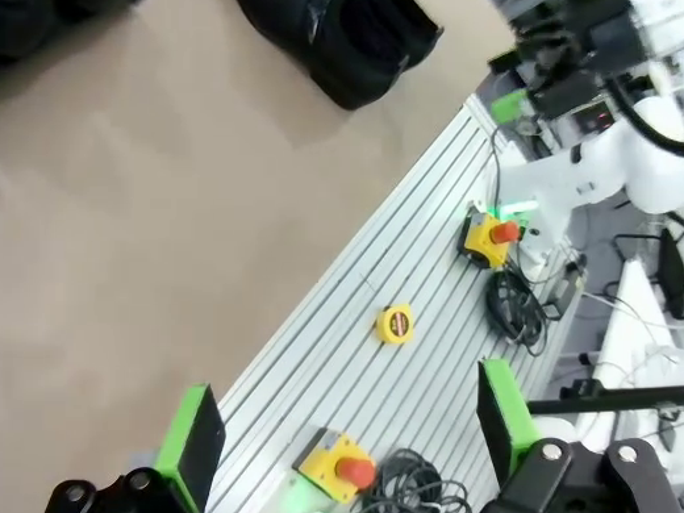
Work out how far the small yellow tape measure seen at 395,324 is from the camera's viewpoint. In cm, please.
roughly 73.0 cm
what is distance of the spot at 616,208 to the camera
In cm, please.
roughly 302.7 cm
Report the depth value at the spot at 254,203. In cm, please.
roughly 49.6 cm
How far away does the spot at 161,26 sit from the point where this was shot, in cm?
roughly 46.0 cm
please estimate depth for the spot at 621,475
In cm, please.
roughly 8.3 cm
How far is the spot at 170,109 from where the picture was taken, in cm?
roughly 45.6 cm
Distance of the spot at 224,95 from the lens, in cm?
roughly 49.5 cm
